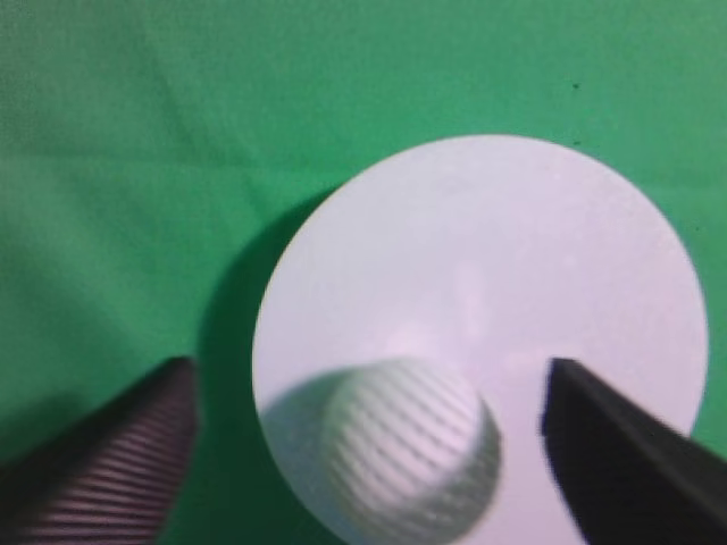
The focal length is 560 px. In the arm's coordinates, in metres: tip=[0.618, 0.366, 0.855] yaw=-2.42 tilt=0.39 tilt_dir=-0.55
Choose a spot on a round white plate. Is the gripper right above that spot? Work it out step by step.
Round white plate: at (534, 261)
Going straight down, the gripper lands at: (374, 400)
Error right in the image ≈ 0.040 m
Error up in the image ≈ 0.030 m
Image right, in the arm's axes = (cos(yaw), sin(yaw)) = (cos(-2.42), sin(-2.42)) = (-0.751, -0.661)
Image up, in the arm's axes = (-sin(yaw), cos(yaw)) = (0.661, -0.751)
Move = error right * image right + error up * image up = 0.040 * (-0.751, -0.661) + 0.030 * (0.661, -0.751) = (-0.010, -0.049) m
Goal = tip + move = (0.618, 0.366) + (-0.010, -0.049) = (0.608, 0.317) m
Distance to move = sqrt((-0.010)^2 + (-0.049)^2) = 0.050 m
Lined up (within 0.02 m)? 0.050 >= 0.02, so no
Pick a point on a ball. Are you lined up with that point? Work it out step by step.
Ball: at (411, 449)
Going straight down, the gripper lands at: (374, 400)
Error right in the image ≈ 0.009 m
Error up in the image ≈ -0.004 m
Image right, in the arm's axes = (cos(yaw), sin(yaw)) = (cos(-2.42), sin(-2.42)) = (-0.751, -0.661)
Image up, in the arm's axes = (-sin(yaw), cos(yaw)) = (0.661, -0.751)
Move = error right * image right + error up * image up = 0.009 * (-0.751, -0.661) + (-0.004) * (0.661, -0.751) = (-0.009, -0.003) m
Goal = tip + move = (0.618, 0.366) + (-0.009, -0.003) = (0.609, 0.363) m
Distance to move = sqrt((-0.009)^2 + (-0.003)^2) = 0.009 m
Lined up (within 0.02 m)? 0.009 < 0.02, so yes
